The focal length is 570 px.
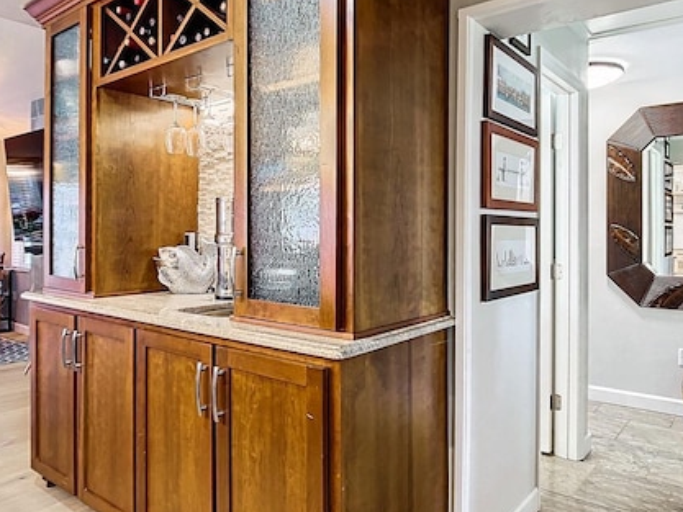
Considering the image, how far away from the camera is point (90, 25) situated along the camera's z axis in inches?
103

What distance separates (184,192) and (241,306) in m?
1.31

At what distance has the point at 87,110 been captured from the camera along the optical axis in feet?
8.61

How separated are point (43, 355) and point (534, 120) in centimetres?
264

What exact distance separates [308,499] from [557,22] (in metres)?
1.82

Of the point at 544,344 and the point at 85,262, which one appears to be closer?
the point at 85,262

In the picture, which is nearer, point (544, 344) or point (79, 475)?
point (79, 475)

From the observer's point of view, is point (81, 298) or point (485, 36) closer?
point (485, 36)

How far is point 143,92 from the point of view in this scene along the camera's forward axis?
275cm

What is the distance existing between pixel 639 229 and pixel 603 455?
5.53 feet

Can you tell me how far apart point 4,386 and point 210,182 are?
3081 mm

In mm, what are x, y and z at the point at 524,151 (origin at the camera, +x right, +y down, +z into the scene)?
(783, -452, 2426)

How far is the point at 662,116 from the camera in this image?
13.4ft

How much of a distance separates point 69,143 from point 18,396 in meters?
2.64

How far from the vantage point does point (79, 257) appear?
2.68 m

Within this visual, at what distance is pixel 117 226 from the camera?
8.94 ft

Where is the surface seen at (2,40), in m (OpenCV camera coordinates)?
(-2.80, -1.78, 4.53)

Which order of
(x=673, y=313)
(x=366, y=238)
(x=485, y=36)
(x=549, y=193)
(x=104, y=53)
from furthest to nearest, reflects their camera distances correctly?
(x=673, y=313)
(x=549, y=193)
(x=104, y=53)
(x=485, y=36)
(x=366, y=238)

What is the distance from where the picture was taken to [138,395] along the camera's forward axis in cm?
228

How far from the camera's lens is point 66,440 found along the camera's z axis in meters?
2.72

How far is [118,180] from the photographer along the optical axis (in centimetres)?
274

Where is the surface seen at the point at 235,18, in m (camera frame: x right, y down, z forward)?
(-0.37, -0.83, 1.93)

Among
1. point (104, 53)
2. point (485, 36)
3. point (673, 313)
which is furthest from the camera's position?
point (673, 313)
